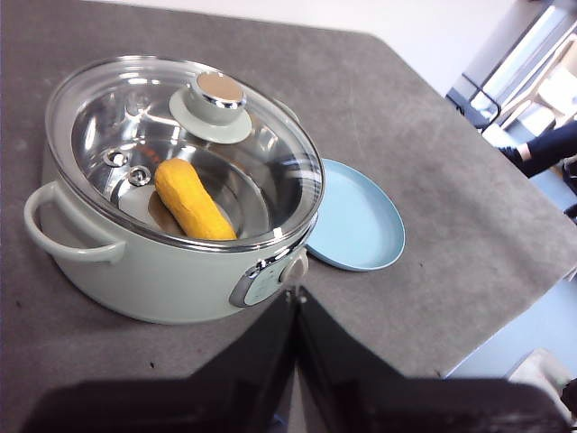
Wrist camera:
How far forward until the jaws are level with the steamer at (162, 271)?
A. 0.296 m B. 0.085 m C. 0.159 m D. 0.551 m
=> C. 0.159 m
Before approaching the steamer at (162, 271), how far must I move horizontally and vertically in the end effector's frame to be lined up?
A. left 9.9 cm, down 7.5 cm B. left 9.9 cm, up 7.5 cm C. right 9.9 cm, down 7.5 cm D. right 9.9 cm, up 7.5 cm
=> A. left 9.9 cm, down 7.5 cm
